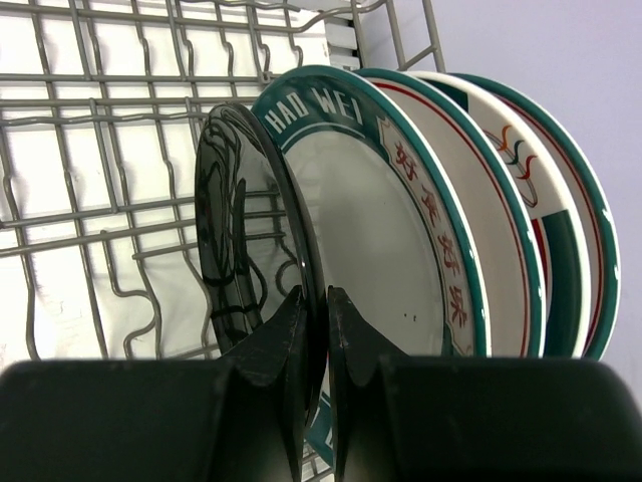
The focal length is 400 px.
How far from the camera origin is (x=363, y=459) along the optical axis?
5.7cm

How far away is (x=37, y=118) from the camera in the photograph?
0.228 m

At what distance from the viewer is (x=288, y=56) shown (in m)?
0.316

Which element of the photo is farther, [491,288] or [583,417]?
[491,288]

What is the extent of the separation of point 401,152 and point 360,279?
2.46 inches

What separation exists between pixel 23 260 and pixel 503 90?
264 mm

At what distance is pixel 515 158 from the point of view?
0.153 metres

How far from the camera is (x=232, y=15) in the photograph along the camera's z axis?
0.297 metres

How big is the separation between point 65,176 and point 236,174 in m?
0.121

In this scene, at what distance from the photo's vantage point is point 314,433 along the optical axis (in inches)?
8.50

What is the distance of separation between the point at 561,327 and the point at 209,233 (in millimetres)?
176

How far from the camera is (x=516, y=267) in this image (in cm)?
13.4

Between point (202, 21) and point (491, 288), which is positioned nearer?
point (491, 288)

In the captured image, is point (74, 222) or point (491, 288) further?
point (74, 222)

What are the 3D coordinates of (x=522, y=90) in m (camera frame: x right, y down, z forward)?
(0.140, -0.101, 0.267)

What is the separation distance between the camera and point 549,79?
0.252 metres

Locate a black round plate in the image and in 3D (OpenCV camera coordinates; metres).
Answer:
(236,241), at (-0.042, 0.001, 0.206)

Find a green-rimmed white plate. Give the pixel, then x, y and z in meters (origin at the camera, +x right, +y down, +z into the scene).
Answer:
(381, 231), at (0.026, -0.003, 0.162)

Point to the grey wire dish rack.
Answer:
(90, 151)

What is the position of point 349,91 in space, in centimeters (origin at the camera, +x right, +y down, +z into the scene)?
(1.2, -5.6, 15.0)
